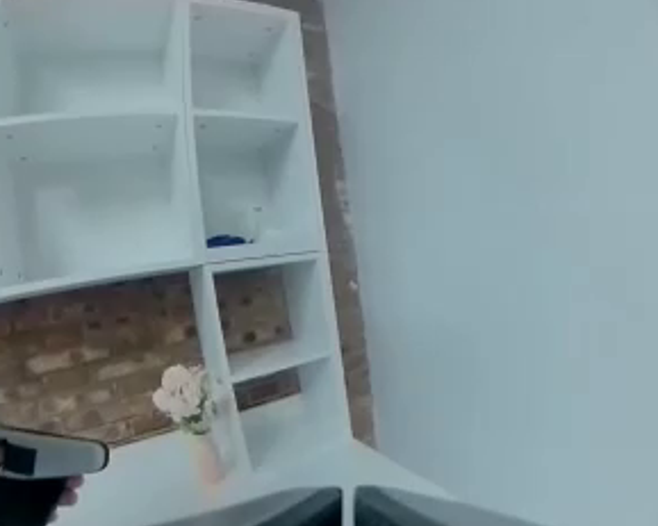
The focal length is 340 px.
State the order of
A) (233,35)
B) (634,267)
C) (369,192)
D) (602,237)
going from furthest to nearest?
1. (369,192)
2. (233,35)
3. (602,237)
4. (634,267)

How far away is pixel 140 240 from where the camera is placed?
83.0 centimetres

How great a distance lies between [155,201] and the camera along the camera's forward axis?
0.856m

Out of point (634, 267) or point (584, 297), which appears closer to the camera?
point (634, 267)

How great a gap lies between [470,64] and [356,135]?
19.20 inches

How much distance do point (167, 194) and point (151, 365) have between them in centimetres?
46.8

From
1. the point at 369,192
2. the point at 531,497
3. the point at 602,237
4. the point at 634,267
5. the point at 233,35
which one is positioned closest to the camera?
the point at 634,267

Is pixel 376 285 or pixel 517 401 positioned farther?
pixel 376 285

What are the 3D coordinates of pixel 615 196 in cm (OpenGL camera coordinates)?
(53.9, 14.5, -54.1)

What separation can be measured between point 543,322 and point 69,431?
4.059 ft

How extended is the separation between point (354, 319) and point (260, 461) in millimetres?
637

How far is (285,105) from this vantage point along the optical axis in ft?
2.922

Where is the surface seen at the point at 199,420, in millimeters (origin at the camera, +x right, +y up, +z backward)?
(-289, -336, -677)

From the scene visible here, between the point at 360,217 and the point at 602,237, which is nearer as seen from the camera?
the point at 602,237

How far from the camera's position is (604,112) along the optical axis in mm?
542

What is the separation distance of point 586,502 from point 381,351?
2.591ft

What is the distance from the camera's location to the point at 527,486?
69.7 cm

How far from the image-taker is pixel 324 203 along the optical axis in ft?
4.037

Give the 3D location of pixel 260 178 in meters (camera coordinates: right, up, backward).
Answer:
(-0.198, 0.248, -1.002)

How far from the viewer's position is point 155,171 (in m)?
0.861

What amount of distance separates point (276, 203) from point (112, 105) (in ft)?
1.708

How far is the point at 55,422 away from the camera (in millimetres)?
728

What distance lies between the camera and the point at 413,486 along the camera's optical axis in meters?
0.604
